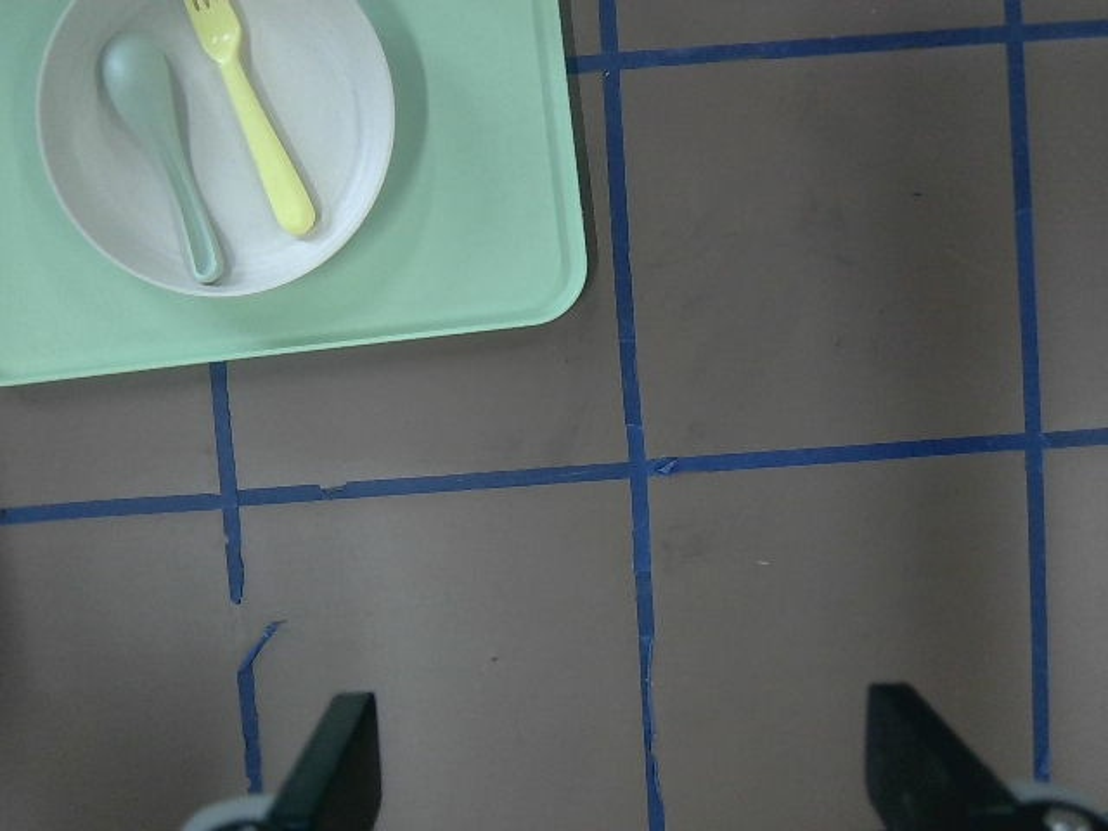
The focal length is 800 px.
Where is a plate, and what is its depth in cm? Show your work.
Location: (314, 56)
Endpoints: (40, 148), (390, 148)
Size in the image = 390 - 40 = 350 px
Physical size: about 19.5 cm
Distance from the camera = focal length * physical size / size in the image = 800 * 19.5 / 350 = 44.6 cm
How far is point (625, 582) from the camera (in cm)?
48.8
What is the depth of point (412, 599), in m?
0.488
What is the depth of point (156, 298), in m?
0.472
